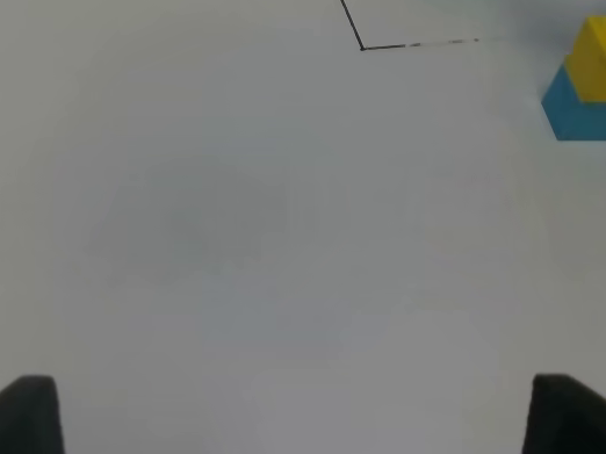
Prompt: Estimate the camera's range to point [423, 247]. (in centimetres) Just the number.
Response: 43.5

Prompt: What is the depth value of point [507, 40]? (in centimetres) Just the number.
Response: 57.1

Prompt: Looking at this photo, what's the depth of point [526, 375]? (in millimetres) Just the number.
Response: 390

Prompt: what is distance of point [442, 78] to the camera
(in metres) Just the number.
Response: 0.535

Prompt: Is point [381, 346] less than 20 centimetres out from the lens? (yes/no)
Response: no

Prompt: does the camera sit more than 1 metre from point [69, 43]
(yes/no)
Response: no

